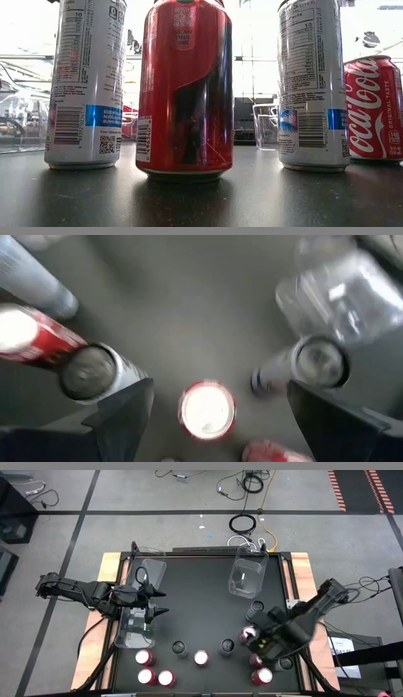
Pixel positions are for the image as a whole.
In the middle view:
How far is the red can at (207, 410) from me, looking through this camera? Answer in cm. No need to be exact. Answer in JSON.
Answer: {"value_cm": 22}
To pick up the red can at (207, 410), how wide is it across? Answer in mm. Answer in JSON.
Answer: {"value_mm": 62}
